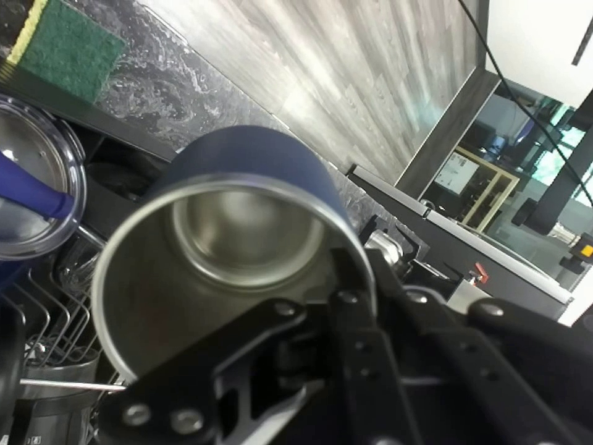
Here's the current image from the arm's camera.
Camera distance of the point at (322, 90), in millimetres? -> 2533
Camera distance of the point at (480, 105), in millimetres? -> 4898
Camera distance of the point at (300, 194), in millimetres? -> 132
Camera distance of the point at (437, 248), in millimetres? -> 3399
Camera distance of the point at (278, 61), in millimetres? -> 2102
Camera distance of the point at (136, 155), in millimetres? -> 290
